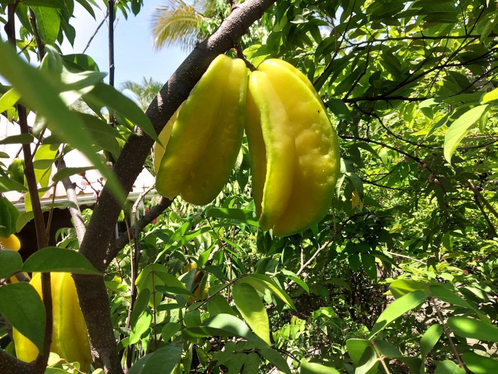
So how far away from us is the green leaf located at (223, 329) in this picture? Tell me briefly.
Close to 30.0 centimetres.

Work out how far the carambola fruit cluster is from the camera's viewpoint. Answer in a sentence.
Its depth is about 30.4 centimetres.

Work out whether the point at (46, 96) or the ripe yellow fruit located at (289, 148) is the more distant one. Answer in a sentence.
The more distant is the ripe yellow fruit located at (289, 148).

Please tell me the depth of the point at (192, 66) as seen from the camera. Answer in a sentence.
That's 31.2 centimetres.

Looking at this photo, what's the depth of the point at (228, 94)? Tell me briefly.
30.9 centimetres.

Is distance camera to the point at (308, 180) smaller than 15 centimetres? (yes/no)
no

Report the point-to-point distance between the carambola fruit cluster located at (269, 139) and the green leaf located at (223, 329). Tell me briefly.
About 13.1 centimetres.

